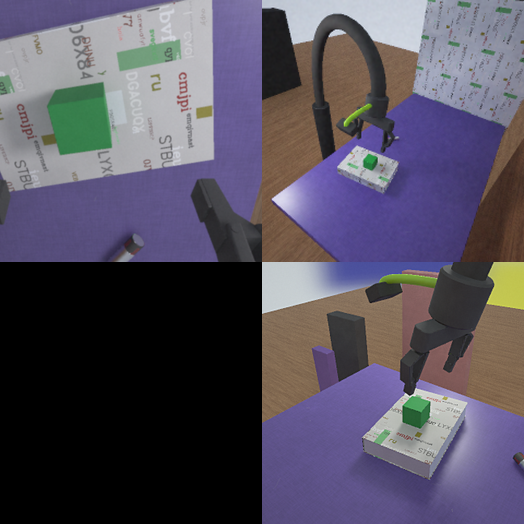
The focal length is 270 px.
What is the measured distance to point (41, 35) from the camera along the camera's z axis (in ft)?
0.642

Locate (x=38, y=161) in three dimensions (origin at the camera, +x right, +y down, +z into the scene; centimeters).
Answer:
(-8.5, 2.8, 23.9)

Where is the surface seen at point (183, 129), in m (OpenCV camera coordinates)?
(0.044, -0.001, 0.240)

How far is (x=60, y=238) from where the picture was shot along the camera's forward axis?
329 mm

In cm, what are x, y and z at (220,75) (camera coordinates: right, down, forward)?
(8.0, -5.0, 26.1)

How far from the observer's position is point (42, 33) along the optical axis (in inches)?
7.69

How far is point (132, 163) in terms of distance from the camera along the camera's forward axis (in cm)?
25.0

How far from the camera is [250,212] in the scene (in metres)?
0.335

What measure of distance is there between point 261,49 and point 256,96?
0.138ft

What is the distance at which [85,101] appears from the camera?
18.0 cm

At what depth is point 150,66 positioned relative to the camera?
0.703 ft

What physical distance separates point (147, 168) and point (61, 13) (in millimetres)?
155

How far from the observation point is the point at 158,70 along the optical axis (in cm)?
21.6

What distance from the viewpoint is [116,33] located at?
0.661 feet
